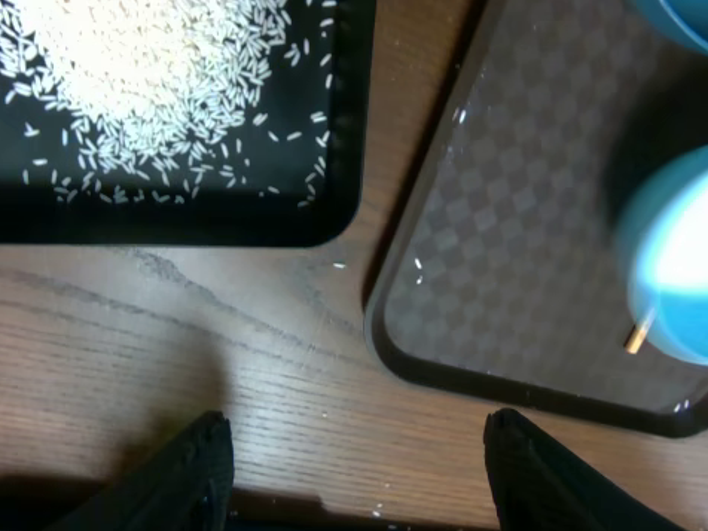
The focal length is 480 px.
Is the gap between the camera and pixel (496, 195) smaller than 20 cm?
No.
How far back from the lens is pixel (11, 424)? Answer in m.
Around 0.26 m.
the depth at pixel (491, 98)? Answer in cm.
Around 25 cm.
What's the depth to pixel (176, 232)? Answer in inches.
Around 9 in.
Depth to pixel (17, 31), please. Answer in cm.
Around 20 cm.
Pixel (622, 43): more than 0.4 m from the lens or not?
No.
